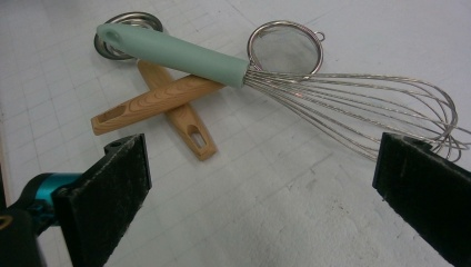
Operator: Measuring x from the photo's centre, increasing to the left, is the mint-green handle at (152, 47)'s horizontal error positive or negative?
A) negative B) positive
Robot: B) positive
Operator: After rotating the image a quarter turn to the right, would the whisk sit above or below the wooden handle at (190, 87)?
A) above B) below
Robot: B) below
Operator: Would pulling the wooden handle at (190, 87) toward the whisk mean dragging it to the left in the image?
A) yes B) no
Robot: B) no
